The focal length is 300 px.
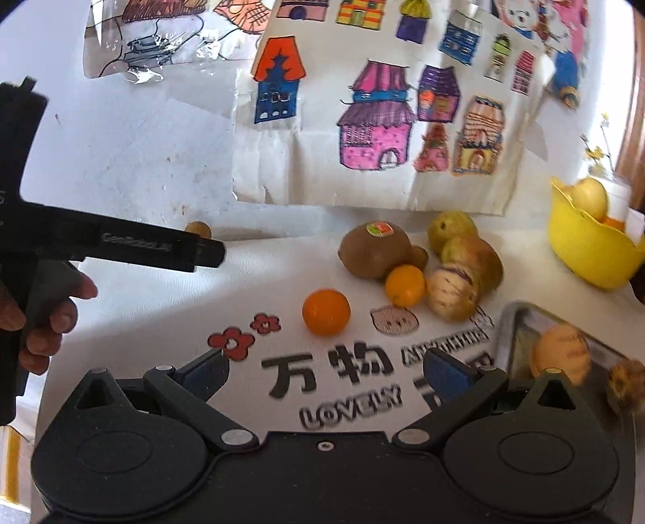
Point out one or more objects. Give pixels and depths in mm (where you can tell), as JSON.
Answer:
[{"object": "sticker", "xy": [379, 229], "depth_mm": 246}, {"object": "orange", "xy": [325, 312], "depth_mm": 202}, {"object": "pale striped fruit", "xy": [454, 296], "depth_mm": 211}, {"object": "pale yellow fruit", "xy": [589, 197]}, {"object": "striped yellowish fruit", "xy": [560, 355], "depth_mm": 160}]

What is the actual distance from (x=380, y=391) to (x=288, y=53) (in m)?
0.267

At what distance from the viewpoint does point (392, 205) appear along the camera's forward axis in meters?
0.310

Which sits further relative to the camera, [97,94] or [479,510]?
[97,94]

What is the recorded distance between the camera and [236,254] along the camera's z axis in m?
0.275

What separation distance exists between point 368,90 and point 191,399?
0.274 m

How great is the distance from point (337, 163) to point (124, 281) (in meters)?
0.225

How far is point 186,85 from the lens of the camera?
195mm

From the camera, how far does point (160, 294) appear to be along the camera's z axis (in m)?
0.220

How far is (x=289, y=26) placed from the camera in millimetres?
181

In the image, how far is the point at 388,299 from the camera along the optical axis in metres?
0.251

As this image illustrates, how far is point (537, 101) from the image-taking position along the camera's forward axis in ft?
0.918

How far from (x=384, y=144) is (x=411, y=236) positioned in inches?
4.57

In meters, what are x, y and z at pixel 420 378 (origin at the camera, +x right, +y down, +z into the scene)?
(0.064, 0.068, 0.189)

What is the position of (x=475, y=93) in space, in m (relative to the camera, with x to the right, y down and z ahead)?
(0.167, -0.206, 0.260)

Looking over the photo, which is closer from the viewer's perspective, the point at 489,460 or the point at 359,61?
the point at 489,460

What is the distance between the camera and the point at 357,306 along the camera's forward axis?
0.241 metres

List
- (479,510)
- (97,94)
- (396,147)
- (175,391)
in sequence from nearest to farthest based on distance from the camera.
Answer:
(479,510)
(175,391)
(97,94)
(396,147)
